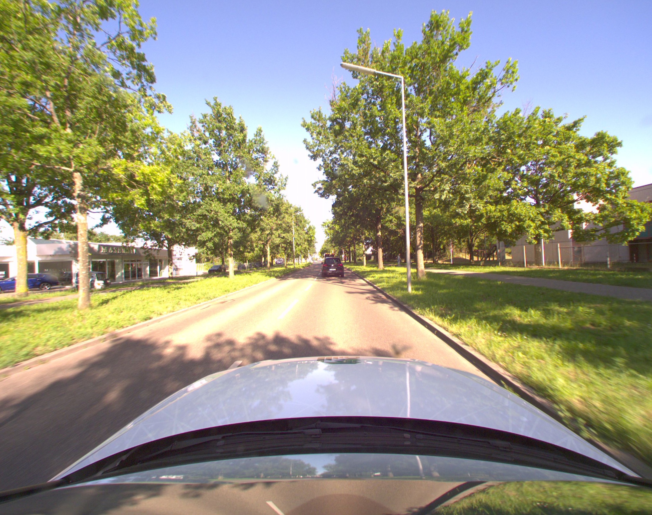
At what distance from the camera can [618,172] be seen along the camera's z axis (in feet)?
53.8

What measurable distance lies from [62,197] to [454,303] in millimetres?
24110

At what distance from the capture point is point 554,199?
19.4m

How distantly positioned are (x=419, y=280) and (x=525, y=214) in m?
10.8

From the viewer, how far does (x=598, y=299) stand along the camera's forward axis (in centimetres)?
673

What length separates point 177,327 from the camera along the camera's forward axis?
6626mm

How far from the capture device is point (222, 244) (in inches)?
1441

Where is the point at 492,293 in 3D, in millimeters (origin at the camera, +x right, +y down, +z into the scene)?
(5756, 1230, 8841)

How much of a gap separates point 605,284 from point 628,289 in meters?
1.23

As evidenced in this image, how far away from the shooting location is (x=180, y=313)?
8.57m

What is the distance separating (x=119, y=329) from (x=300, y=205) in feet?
129

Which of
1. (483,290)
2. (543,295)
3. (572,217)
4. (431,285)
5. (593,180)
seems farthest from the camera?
(572,217)

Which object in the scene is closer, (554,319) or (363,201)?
(554,319)

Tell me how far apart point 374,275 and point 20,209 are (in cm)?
2015

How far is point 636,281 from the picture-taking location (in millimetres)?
8828

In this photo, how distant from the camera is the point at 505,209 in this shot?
60.1ft

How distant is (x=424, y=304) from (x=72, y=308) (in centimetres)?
1160

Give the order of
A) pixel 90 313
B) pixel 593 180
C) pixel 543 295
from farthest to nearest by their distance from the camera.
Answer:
pixel 593 180 → pixel 543 295 → pixel 90 313

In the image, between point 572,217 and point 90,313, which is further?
point 572,217

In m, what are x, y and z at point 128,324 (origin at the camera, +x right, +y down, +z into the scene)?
(-4.90, 1.65, 6.73)

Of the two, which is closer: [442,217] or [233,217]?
[233,217]

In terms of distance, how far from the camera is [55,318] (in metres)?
7.64

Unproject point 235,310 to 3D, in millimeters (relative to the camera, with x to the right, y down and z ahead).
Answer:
(-2912, 1678, 8589)
